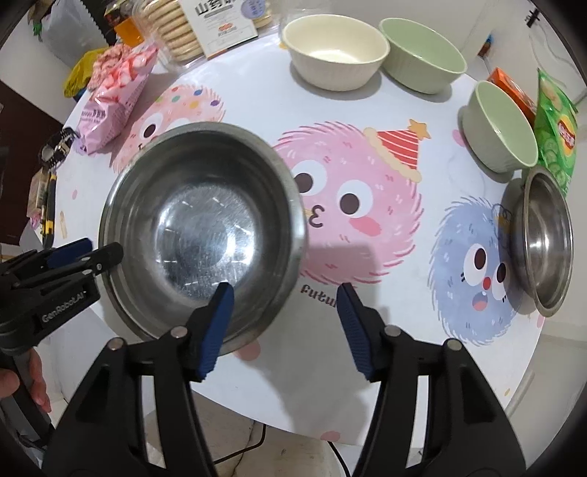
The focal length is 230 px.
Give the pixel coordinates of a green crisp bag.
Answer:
(555, 128)

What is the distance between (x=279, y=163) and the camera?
14.6cm

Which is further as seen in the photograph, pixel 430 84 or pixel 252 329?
pixel 430 84

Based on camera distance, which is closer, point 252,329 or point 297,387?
point 252,329

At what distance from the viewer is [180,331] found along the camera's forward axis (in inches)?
2.88

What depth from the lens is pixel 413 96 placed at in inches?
8.09

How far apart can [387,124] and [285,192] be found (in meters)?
0.152

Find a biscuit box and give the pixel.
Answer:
(223, 26)

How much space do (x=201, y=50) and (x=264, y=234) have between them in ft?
0.910

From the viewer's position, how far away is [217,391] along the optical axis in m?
0.175

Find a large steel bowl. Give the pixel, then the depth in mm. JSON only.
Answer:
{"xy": [201, 228], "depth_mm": 198}

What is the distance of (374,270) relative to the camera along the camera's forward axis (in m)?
0.181

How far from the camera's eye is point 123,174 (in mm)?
163

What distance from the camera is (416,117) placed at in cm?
20.1

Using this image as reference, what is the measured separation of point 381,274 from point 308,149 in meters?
0.132

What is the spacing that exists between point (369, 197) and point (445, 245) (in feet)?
0.300

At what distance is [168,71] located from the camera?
0.249 m

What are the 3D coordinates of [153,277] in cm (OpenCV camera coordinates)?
(-12.5, 4.5, 18.9)

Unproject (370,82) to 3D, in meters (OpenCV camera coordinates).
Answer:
(0.103, -0.178, 0.213)

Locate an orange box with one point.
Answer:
(514, 91)

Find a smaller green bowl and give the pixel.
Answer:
(500, 124)

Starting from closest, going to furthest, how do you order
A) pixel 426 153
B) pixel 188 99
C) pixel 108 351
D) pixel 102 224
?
pixel 108 351
pixel 102 224
pixel 426 153
pixel 188 99

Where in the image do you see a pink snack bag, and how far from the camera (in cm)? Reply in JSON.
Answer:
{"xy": [113, 95], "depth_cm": 17.9}
